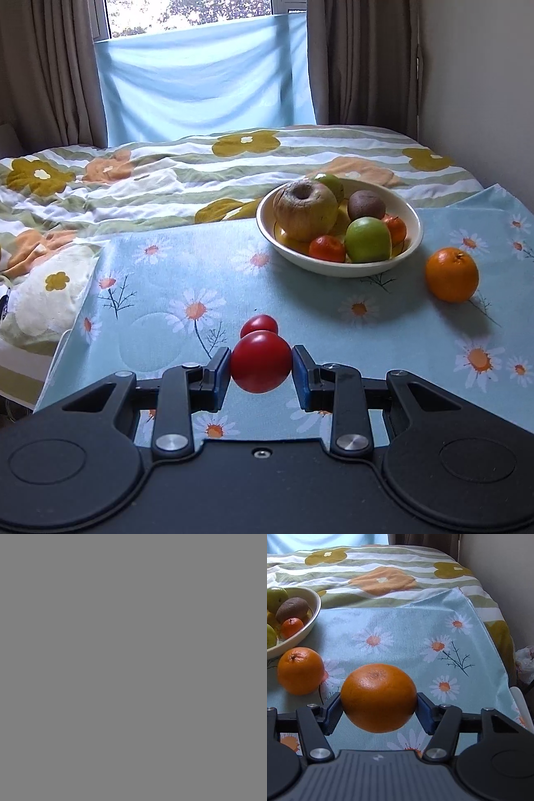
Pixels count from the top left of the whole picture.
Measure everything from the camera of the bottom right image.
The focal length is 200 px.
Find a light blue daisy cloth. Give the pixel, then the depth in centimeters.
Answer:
(401, 634), 31.2 centimeters

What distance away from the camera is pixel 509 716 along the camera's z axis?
0.674 feet

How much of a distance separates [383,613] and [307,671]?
0.620ft

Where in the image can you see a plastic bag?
(529, 658)

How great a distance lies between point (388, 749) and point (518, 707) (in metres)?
0.153

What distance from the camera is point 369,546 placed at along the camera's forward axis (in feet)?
3.578

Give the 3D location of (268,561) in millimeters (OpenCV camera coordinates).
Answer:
(-816, -654, 905)

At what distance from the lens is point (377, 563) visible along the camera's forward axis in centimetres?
91.7

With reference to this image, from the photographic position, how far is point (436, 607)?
38.2 cm

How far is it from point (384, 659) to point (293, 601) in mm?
190

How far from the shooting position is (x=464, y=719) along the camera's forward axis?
0.093 m

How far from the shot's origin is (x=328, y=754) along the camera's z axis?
0.190ft

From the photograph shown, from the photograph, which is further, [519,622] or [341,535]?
[341,535]

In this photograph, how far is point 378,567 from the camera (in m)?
0.880

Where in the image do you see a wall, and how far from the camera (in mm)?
(520,565), 679 mm

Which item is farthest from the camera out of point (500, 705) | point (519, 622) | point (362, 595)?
point (519, 622)

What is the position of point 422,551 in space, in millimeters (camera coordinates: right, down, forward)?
(162, -725, 1096)

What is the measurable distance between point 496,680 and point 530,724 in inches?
3.50

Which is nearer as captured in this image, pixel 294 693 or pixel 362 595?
pixel 294 693

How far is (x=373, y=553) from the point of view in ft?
3.238

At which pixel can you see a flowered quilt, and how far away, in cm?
(362,565), 89.3 cm
